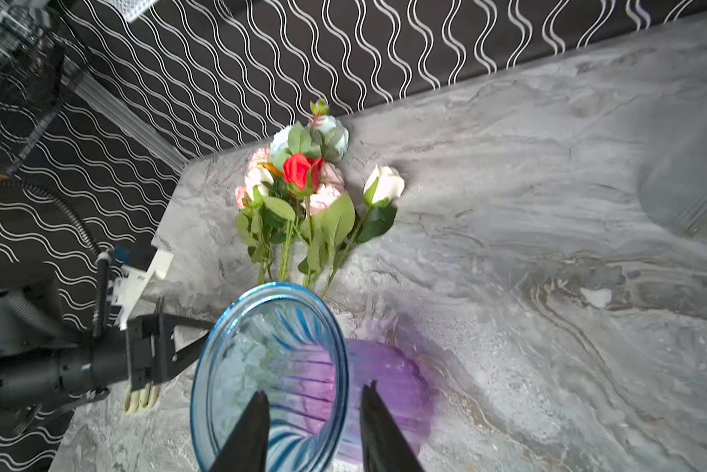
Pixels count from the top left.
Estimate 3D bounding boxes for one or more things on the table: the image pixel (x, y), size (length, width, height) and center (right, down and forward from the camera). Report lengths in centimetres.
1. white rose: [389, 185], [5.2, 3.3, 4.9], [4.3, -5.6, 41.5] cm

